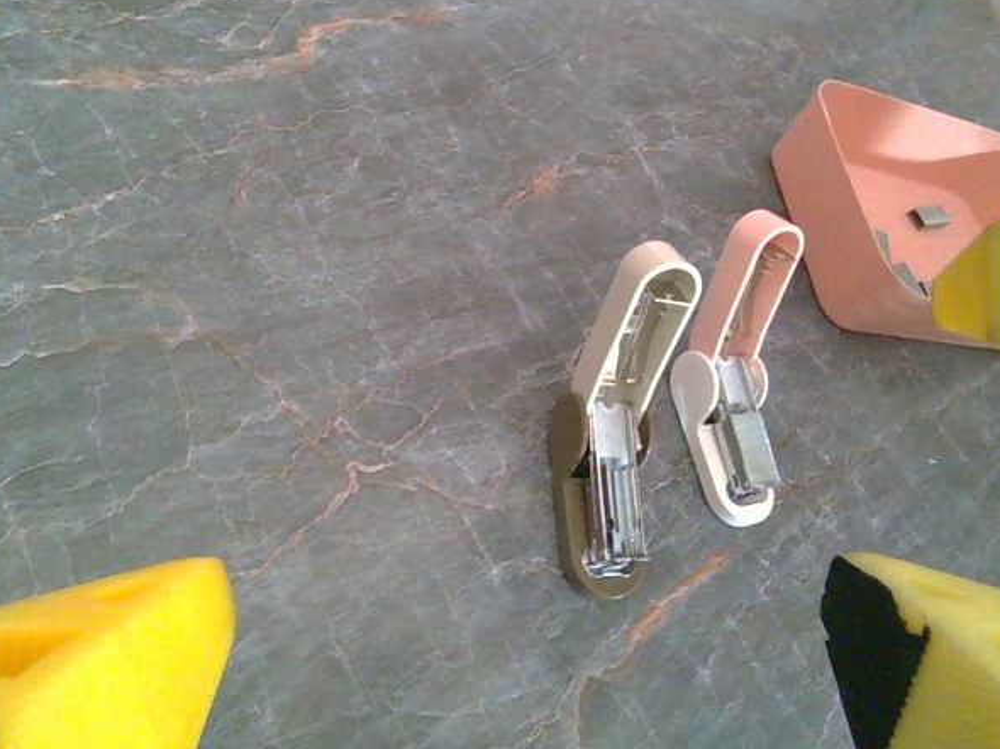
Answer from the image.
Operator: Measured only along the gripper's pointing direction, how far away from the fingertips is the beige stapler at (x=621, y=427)?
A. 0.18 m B. 0.12 m
Robot: B
Operator: Would the gripper have to move left or right to meet the beige stapler at (x=621, y=427)?
A. right B. left
Robot: A
